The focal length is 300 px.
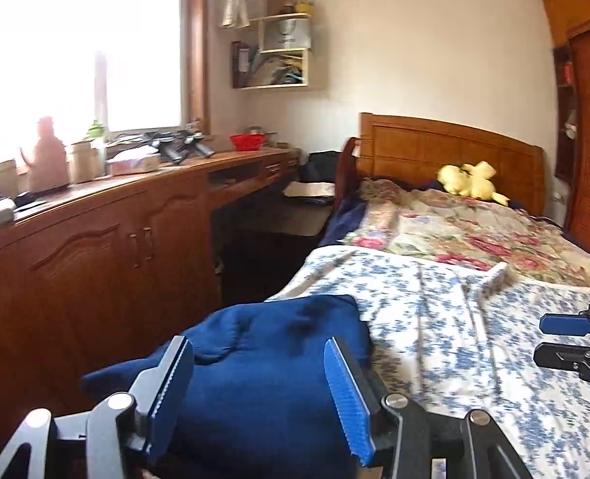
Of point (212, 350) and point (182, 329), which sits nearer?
point (212, 350)

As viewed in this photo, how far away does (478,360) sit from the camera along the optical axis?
1.407ft

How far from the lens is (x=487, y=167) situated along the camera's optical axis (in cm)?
160.8

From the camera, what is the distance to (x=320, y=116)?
205.2cm

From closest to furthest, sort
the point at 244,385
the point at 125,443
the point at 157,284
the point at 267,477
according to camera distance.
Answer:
the point at 125,443
the point at 267,477
the point at 244,385
the point at 157,284

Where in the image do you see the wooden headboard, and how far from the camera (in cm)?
(447, 148), 177.9 cm

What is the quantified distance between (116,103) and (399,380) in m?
1.461

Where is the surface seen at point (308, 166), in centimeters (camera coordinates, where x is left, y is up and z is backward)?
(-8.9, 46.6, -186.0)

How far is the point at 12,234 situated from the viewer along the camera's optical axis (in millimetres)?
357

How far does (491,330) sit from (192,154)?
1.261 meters

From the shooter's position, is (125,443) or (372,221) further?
(372,221)

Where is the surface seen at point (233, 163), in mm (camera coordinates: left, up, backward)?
(254, 323, -1207)

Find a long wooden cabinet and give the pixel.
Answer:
(79,274)

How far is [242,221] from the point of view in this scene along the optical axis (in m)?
1.437

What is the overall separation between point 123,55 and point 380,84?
5.359ft

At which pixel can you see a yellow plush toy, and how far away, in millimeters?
[469,180], 1631 millimeters

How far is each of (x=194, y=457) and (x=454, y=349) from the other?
48.1 centimetres

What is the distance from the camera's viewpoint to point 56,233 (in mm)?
465

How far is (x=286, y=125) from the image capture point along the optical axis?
213.8cm

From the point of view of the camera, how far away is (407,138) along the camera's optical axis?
1853 millimetres

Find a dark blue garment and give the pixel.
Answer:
(264, 395)
